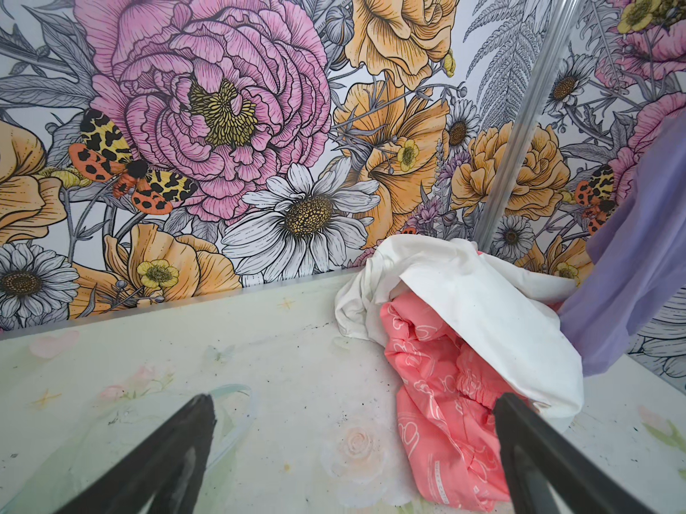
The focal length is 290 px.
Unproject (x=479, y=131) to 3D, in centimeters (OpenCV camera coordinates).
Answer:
(33.8, -29.2, 69.1)

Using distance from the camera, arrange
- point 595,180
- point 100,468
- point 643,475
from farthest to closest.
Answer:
point 595,180 > point 643,475 > point 100,468

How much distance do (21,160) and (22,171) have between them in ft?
0.043

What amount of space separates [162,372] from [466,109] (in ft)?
2.448

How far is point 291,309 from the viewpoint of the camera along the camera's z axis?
1.815 ft

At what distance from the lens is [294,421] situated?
381 mm

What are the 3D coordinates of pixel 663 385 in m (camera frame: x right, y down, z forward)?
(0.565, 0.212, 0.493)

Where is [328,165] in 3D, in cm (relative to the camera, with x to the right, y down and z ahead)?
(-2.8, -16.9, 56.6)

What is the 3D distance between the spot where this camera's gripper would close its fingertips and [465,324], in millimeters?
310

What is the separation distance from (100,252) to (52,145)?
0.155m

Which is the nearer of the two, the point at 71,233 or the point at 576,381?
the point at 576,381

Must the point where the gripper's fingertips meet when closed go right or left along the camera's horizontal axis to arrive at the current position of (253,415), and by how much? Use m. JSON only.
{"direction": "left", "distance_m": 0.117}

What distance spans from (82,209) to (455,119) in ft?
2.330

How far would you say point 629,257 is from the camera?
0.359 m

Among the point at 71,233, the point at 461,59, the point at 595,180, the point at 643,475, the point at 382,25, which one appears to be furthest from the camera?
the point at 595,180

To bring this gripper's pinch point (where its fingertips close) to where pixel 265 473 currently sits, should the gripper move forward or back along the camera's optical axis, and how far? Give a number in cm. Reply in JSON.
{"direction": "forward", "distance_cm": 23.6}

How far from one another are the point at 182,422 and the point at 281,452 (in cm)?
32.3

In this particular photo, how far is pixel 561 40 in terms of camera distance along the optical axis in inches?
24.86

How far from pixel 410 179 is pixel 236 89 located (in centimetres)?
40.0

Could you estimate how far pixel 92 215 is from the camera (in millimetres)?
448

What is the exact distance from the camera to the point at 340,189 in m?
0.603

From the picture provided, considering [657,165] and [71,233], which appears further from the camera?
[71,233]

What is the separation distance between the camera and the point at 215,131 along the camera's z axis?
46.0cm

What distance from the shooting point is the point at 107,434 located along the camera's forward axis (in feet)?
1.150

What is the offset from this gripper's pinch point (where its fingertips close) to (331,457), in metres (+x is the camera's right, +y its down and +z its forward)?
(-0.017, 0.174, 0.255)

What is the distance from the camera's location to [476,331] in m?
0.358
